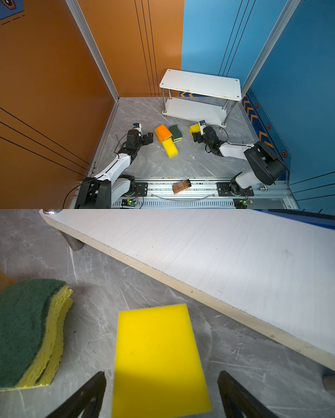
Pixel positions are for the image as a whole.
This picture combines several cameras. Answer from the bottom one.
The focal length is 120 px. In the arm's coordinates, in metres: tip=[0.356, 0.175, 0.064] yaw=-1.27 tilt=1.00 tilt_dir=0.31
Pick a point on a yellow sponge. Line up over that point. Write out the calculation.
Yellow sponge: at (155, 346)
Going straight down, the gripper lands at: (162, 377)
Offset right in the picture: about -0.006 m
Offset up in the picture: about 0.022 m
Picture right, in the arm's axes = (cos(yaw), sin(yaw)) = (cos(-1.27), sin(-1.27)) = (0.296, -0.955)
Picture up, in the arm's axes = (-sin(yaw), cos(yaw)) = (0.955, 0.296)
Move = offset right * picture right + offset up * picture up = -0.006 * (0.296, -0.955) + 0.022 * (0.955, 0.296) = (0.019, 0.012) m
Goal = tip + move = (0.356, 0.175) + (0.019, 0.012) = (0.375, 0.187) m
Distance to move = sqrt(0.019^2 + 0.012^2) = 0.022 m
Lined up already (within 0.02 m)? 0.022 >= 0.02, so no
